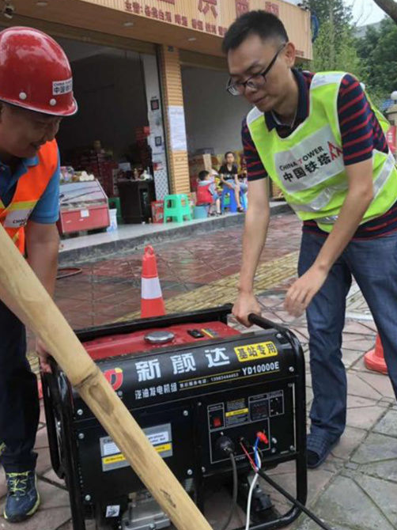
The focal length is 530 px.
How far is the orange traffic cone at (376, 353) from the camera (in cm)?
350.0
